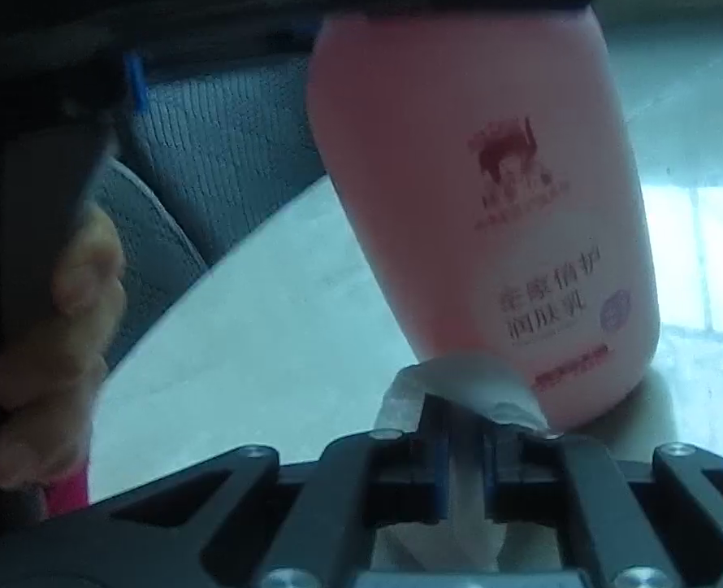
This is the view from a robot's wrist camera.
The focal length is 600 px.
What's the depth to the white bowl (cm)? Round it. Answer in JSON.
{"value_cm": null}
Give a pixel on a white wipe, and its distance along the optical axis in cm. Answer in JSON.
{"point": [458, 393], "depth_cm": 13}
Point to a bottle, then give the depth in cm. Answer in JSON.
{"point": [491, 206], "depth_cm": 16}
